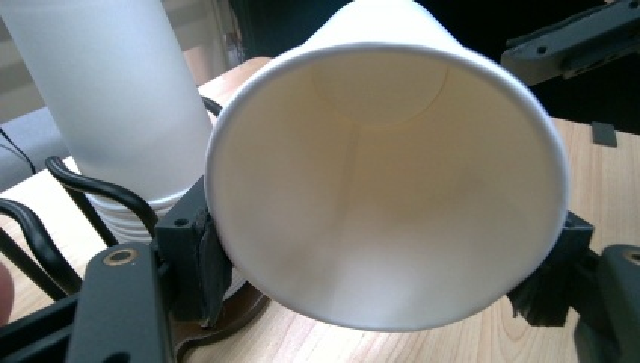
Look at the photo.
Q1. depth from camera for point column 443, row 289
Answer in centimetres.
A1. around 7.9 centimetres

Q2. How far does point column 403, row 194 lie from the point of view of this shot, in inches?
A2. around 3.9 inches

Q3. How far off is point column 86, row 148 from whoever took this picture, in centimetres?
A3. around 13.9 centimetres

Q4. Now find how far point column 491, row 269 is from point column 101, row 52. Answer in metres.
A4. around 0.144 metres

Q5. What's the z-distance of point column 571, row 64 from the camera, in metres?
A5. around 0.122 metres

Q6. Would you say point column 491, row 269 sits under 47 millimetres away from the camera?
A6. no

